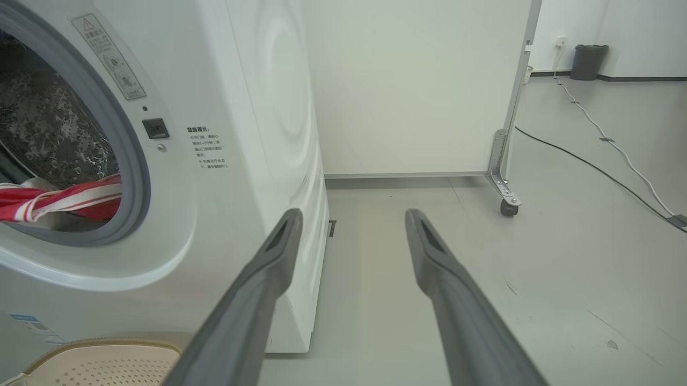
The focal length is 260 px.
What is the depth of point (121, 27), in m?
0.212
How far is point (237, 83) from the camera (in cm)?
26.4
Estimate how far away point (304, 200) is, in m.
0.545
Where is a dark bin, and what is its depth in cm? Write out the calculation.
Position in the image: (590, 54)
Edges: (574, 59), (601, 64)
Size in pixels = √((601 - 574)² + (64 - 59)²) = 27 px
Real size ≈ 22.1 cm
Depth = focal length · real size / size in pixels = 260 · 22.1 / 27 = 212.8 cm
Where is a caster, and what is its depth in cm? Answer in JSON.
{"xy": [509, 210], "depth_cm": 80.8}
